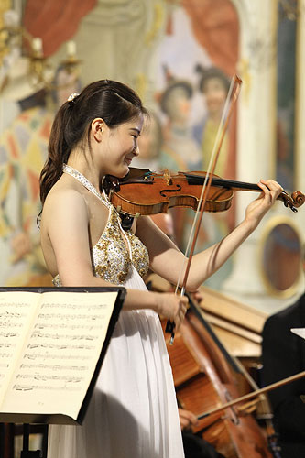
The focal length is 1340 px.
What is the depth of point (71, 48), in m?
10.995
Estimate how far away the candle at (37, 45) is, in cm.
1099.2
